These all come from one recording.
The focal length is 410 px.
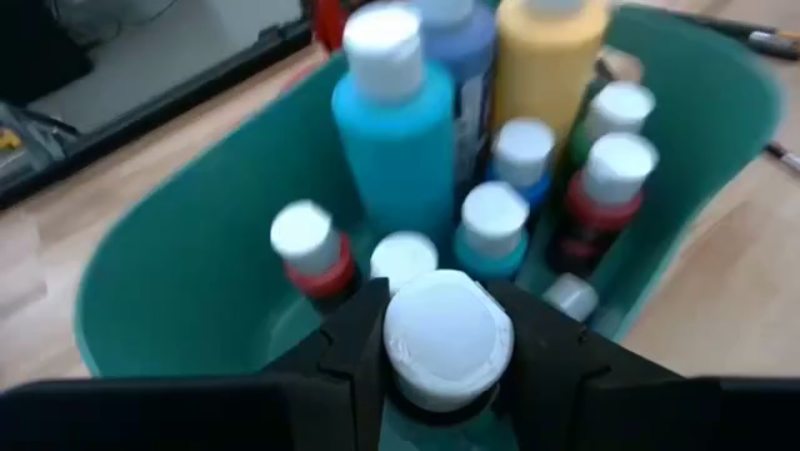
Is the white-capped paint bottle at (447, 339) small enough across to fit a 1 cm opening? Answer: no
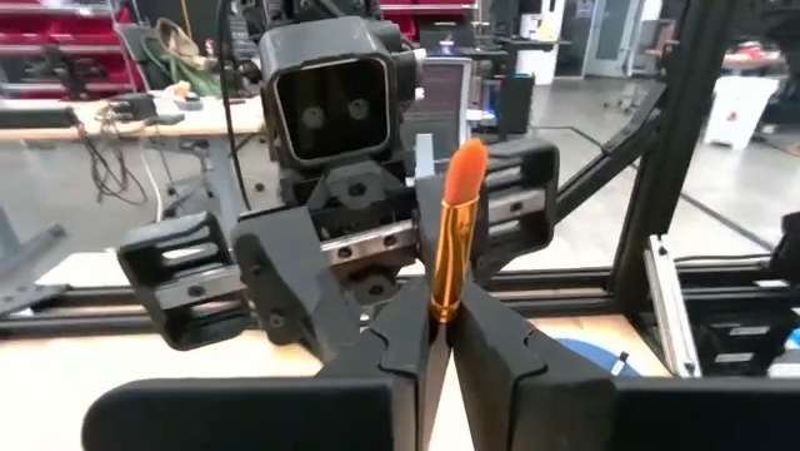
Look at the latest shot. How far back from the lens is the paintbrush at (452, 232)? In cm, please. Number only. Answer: 8.3
